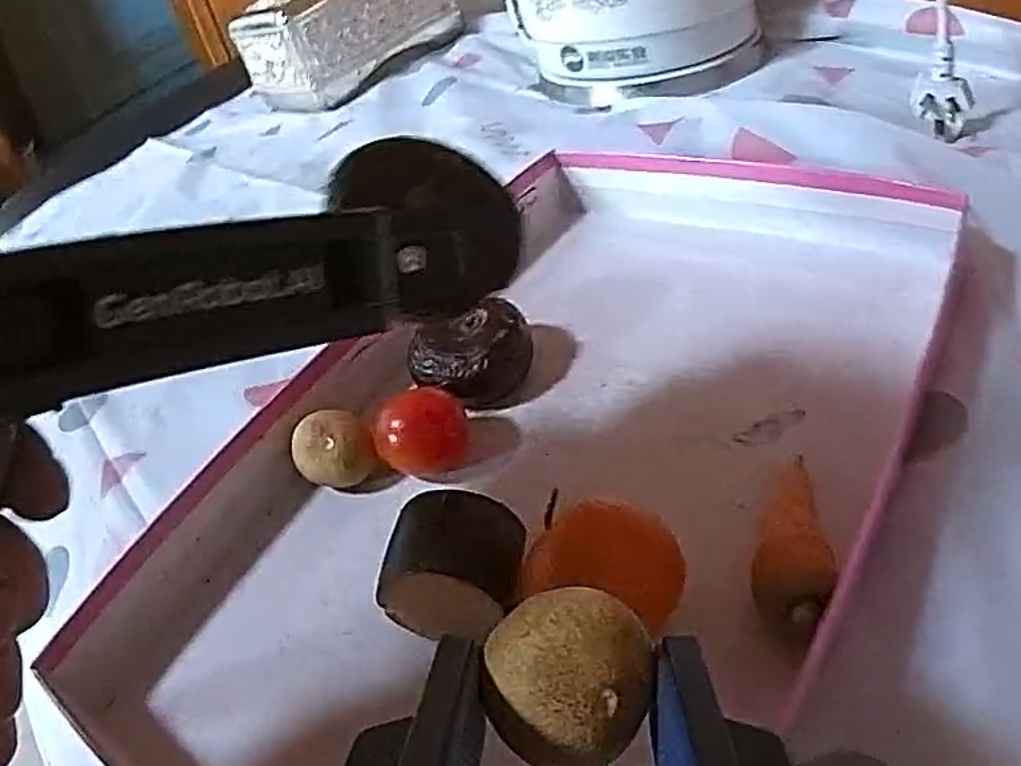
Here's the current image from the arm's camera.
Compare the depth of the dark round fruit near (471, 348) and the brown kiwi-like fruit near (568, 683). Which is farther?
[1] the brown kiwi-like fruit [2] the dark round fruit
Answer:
2
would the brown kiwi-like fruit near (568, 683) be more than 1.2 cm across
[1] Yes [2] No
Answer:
1
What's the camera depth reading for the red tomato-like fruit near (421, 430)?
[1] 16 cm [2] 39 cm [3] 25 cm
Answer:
3
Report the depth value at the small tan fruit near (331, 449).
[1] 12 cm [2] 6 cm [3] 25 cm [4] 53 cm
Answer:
3
